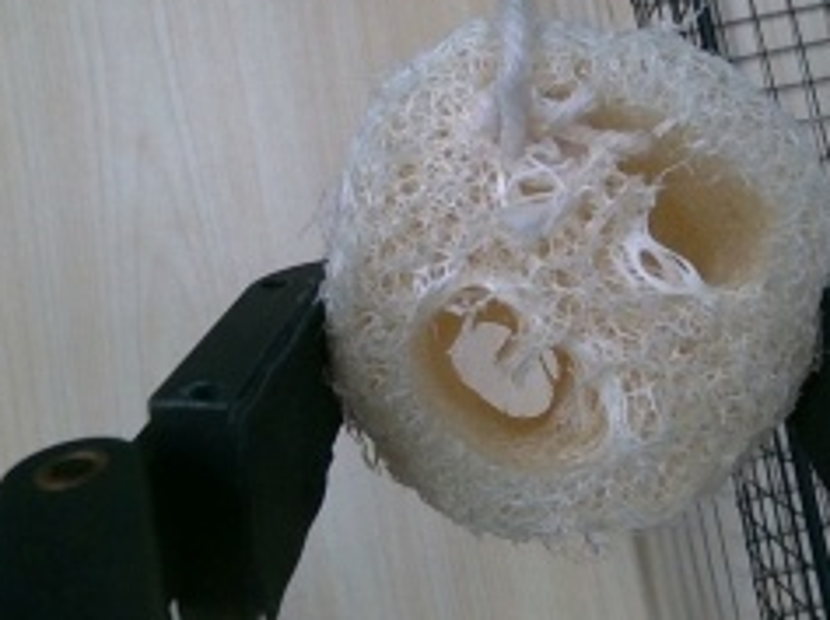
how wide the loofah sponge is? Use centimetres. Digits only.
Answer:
5.7
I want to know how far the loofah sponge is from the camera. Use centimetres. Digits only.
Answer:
8.2
